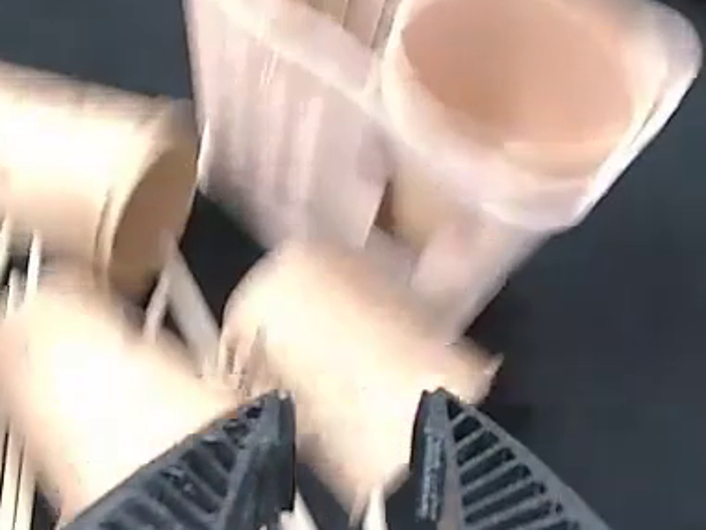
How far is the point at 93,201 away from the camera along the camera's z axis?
0.998ft

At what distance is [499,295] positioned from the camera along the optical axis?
37.6 cm

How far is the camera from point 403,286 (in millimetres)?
325

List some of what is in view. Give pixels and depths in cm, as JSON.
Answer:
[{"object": "basket", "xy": [317, 63], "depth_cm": 25.0}]

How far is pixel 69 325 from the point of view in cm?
29.8

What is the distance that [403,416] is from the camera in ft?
0.959

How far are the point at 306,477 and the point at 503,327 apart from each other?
0.108m

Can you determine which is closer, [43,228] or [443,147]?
[443,147]

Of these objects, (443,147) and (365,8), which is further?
(365,8)

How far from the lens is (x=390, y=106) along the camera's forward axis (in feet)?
0.796

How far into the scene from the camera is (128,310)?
13.81 inches

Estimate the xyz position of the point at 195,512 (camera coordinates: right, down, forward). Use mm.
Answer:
(-19, 30, 101)

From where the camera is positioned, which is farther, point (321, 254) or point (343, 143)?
point (321, 254)

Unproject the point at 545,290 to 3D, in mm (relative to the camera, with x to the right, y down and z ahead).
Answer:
(87, 11, 380)

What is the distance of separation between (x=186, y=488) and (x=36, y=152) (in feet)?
0.774

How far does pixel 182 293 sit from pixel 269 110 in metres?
0.102

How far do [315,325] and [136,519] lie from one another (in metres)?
0.209

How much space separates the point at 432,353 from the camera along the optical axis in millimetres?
304
